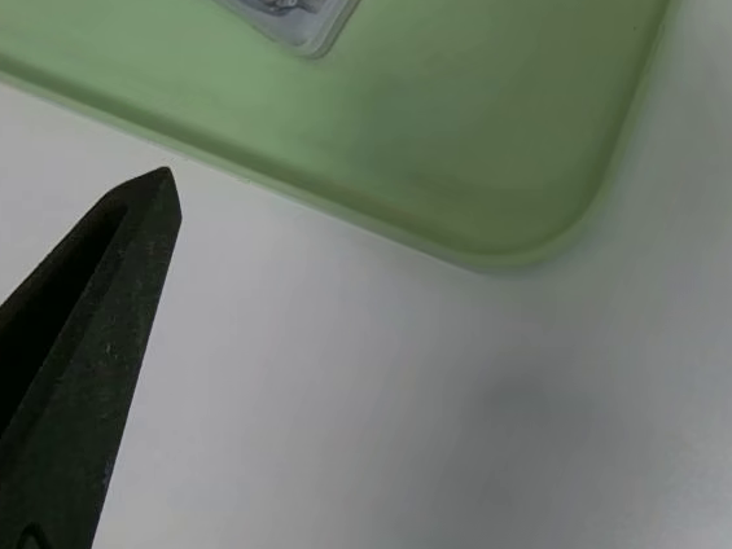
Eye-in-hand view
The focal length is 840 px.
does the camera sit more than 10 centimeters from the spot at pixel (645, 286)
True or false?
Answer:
True.
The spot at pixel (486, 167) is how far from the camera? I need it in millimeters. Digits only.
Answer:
243
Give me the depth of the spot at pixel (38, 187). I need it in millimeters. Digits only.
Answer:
300
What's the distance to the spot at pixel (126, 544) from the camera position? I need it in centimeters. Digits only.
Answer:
29.0
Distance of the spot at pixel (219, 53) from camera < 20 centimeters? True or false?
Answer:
False.
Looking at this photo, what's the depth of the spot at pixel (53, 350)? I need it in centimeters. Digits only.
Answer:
8.9
